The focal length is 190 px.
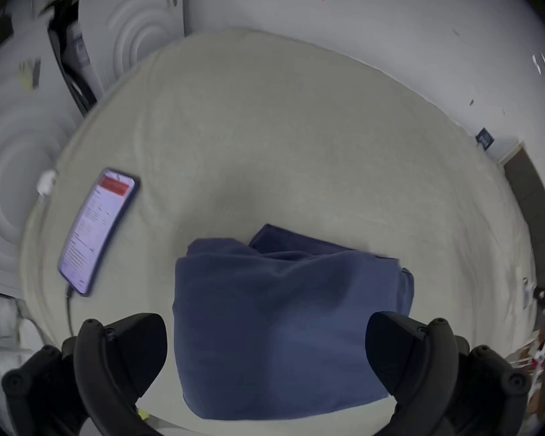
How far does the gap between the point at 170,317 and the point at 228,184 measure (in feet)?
0.637

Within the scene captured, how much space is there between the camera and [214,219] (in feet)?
0.789

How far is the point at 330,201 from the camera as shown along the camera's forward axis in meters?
0.263

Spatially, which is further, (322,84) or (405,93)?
(405,93)

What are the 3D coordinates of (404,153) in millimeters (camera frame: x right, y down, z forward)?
(277, -136, 320)

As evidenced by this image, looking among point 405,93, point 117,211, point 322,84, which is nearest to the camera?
point 117,211

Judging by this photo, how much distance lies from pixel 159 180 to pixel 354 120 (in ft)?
1.272

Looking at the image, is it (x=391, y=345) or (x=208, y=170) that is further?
(x=208, y=170)

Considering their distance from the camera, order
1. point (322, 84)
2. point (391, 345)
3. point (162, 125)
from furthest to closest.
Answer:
point (322, 84) → point (162, 125) → point (391, 345)

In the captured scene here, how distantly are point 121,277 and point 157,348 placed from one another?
199 mm

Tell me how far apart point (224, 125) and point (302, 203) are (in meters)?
0.198

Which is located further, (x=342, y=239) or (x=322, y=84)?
(x=322, y=84)

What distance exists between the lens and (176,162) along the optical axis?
0.890ft

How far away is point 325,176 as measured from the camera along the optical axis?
278mm

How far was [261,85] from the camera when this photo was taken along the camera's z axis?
370 mm

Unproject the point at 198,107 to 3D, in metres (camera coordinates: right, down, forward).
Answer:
(-0.150, -0.228, 0.328)

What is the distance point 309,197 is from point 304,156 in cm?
7.5

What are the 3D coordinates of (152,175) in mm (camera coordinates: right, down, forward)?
(-191, -70, 258)

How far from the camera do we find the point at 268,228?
238mm

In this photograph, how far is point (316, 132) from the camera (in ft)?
1.027

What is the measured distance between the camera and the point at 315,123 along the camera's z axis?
1.063ft

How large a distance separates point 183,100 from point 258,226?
0.341m

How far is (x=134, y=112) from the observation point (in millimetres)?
325
